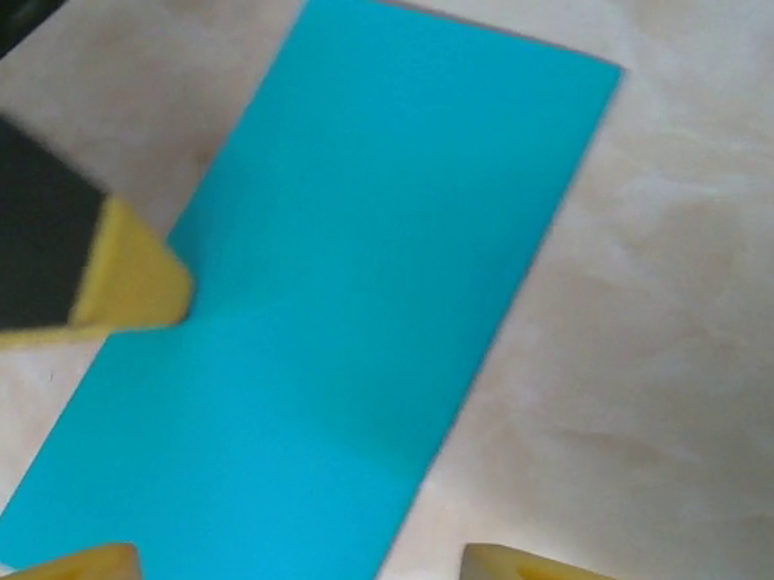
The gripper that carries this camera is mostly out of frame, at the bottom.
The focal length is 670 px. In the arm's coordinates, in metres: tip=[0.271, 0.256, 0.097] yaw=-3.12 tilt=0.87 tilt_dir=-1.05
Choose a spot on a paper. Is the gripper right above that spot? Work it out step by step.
Paper: pixel (348, 322)
Where the gripper would land: (472, 554)
Error right in the picture: about -0.029 m
Error up in the picture: about 0.063 m
Picture right, in the arm's axes = (cos(yaw), sin(yaw)) = (cos(-3.12), sin(-3.12)) = (-1.000, -0.022)
Picture up, in the arm's axes = (-sin(yaw), cos(yaw)) = (0.022, -1.000)
Move = error right * picture right + error up * picture up = -0.029 * (-1.000, -0.022) + 0.063 * (0.022, -1.000) = (0.030, -0.062) m
Goal = tip + move = (0.271, 0.256) + (0.030, -0.062) = (0.301, 0.194) m
Length of the move = sqrt(0.030^2 + (-0.062)^2) = 0.069 m
Lined up (within 0.02 m)? 0.069 >= 0.02, so no
